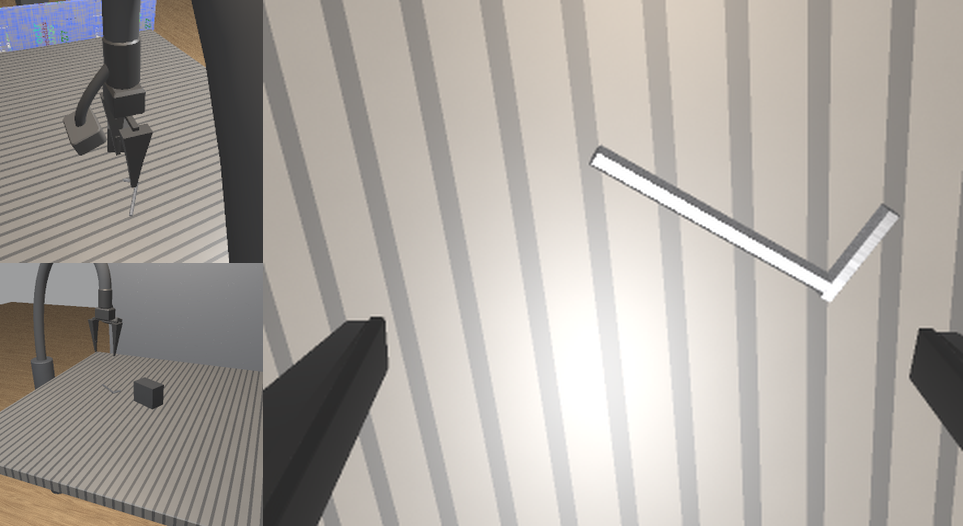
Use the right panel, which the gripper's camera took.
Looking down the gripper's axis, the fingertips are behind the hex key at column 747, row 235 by 0.110 m.
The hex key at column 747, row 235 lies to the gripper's right.
